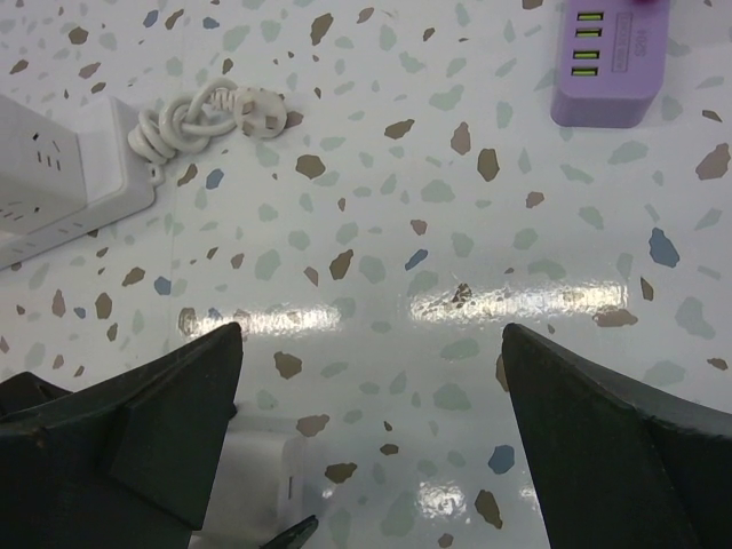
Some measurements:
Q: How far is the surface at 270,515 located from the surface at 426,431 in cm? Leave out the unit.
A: 9.1
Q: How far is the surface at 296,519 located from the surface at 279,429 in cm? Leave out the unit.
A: 5.0
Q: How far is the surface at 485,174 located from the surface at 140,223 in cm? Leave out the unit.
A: 24.0
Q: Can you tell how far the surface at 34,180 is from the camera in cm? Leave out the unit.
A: 26.1
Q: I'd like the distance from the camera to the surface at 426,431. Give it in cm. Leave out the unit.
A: 24.7
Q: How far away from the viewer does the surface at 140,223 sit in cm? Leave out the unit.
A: 32.0
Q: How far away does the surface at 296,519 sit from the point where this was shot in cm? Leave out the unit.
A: 24.2
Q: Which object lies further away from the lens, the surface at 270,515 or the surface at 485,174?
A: surface at 485,174
